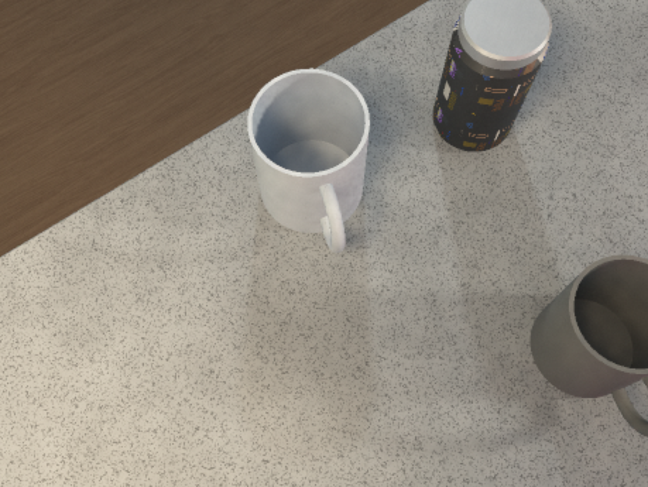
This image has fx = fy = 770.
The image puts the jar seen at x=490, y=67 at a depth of 52 centimeters.
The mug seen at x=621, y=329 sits 59 centimeters from the camera.
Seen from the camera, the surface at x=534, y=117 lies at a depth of 65 centimeters.
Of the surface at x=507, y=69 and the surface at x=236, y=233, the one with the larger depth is the surface at x=236, y=233.
